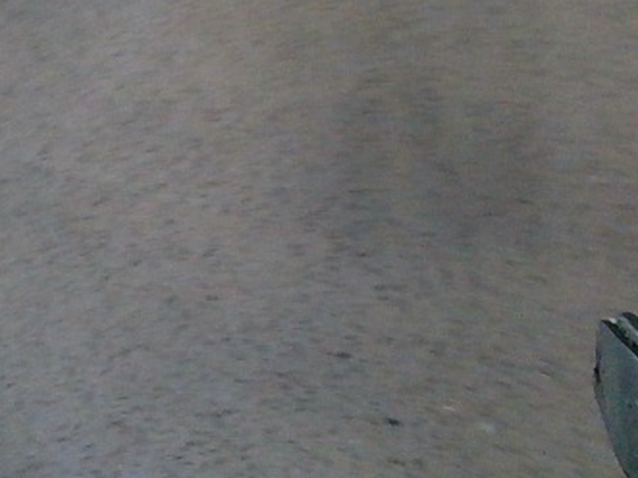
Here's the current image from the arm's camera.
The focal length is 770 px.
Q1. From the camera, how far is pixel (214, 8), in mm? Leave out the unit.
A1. 425

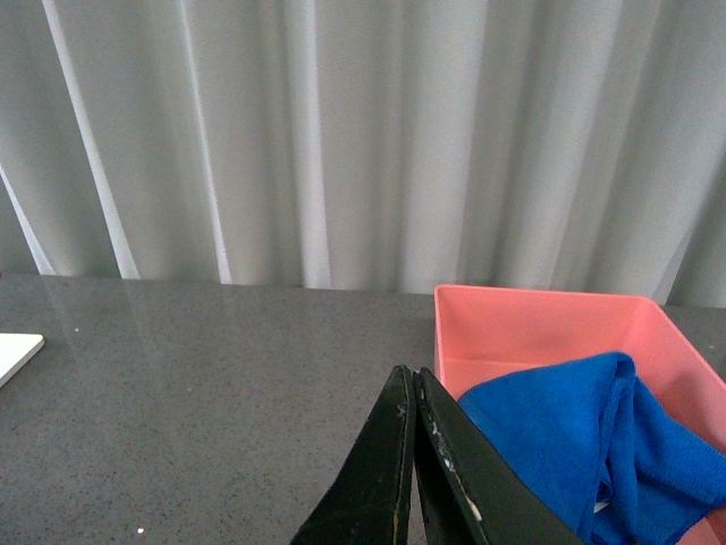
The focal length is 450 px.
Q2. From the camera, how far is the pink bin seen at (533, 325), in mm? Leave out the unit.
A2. 541

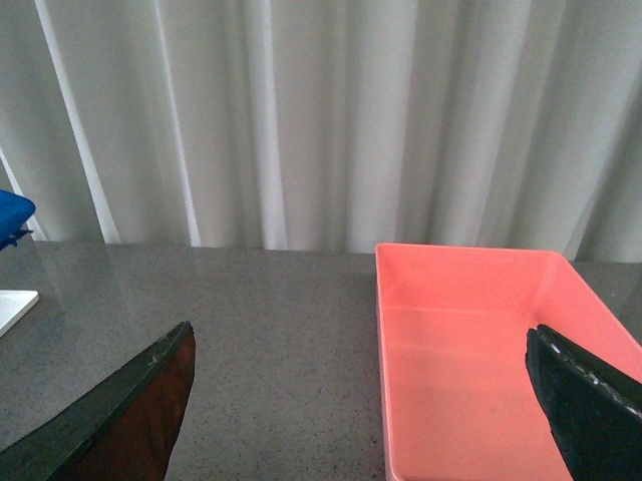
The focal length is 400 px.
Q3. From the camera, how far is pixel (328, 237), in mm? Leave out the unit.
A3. 744

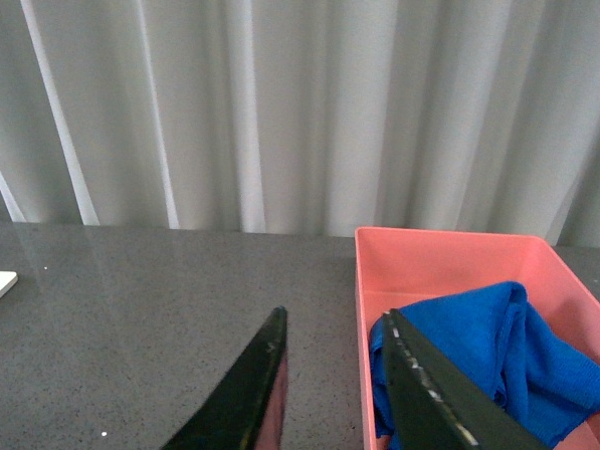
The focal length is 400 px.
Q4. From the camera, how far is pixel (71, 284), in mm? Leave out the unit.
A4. 585

